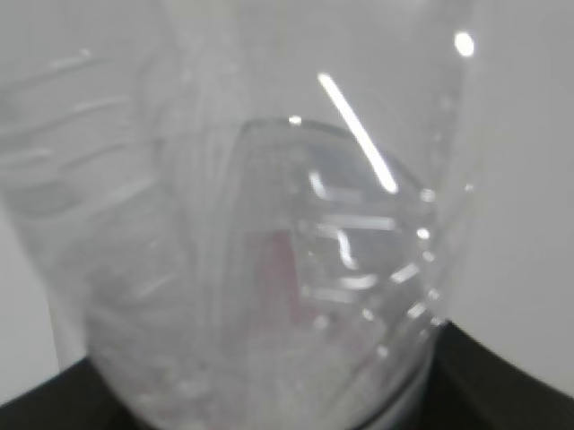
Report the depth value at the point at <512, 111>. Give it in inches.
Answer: 12.3 inches, roughly.
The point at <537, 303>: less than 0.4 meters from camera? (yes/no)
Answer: yes
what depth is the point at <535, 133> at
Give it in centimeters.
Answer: Looks like 30.5 centimeters.
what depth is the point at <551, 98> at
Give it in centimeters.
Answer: 30.5 centimeters.
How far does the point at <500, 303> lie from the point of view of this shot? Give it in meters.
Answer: It's about 0.293 meters away.
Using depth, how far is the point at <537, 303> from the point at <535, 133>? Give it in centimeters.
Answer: About 11.5 centimeters.
